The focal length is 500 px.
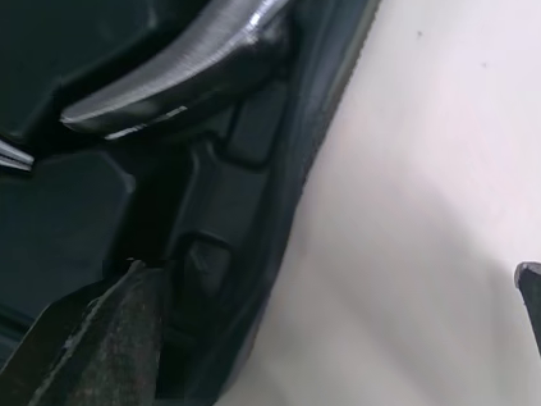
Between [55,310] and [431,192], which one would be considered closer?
[55,310]

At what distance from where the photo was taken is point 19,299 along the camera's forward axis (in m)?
0.105

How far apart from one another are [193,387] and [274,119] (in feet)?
0.181

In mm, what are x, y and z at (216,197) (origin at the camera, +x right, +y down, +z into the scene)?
(-11, -1, 108)

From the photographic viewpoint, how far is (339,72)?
96mm

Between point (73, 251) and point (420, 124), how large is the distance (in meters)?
0.080

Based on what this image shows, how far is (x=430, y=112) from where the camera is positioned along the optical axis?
11.3 cm

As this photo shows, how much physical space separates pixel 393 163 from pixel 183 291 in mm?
55

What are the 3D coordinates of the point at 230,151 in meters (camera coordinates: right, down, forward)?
(-0.008, -0.011, 0.107)

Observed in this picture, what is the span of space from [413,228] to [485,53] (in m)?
0.043

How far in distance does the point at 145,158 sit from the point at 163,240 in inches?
0.68

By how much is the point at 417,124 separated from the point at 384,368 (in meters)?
0.056

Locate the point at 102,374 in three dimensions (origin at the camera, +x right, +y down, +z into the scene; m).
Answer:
(-0.022, 0.022, 0.064)

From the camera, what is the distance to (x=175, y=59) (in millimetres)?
96

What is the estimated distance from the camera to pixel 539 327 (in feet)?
0.287

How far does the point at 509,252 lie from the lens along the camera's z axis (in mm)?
105

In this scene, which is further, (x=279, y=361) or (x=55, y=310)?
(x=279, y=361)

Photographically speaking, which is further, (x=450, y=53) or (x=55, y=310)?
(x=450, y=53)

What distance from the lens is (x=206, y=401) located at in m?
0.095

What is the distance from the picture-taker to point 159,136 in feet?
0.346

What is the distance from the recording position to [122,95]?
9.6 cm
